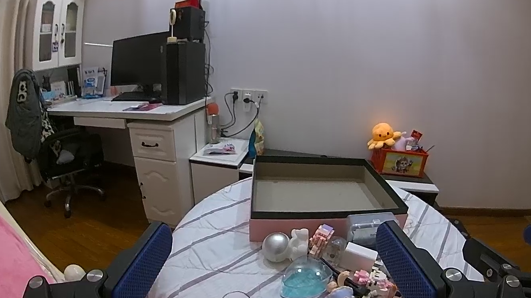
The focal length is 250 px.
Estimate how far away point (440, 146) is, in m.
1.448
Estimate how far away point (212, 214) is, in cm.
44.4
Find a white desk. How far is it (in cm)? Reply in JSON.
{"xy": [130, 113], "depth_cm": 116.0}
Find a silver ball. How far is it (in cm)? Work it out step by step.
Position in the image: (276, 246)
Endpoints: (261, 246), (287, 248)
Apparent size = √((287 - 261)² + (248 - 246)²) = 26 px
Real size ≈ 3.7 cm
Depth = focal length · real size / apparent size = 250 · 3.7 / 26 = 35.6 cm
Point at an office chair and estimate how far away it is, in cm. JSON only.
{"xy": [66, 160], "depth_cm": 125.4}
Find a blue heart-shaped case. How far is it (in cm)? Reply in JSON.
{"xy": [305, 280], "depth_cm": 30.4}
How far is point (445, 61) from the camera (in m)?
1.257
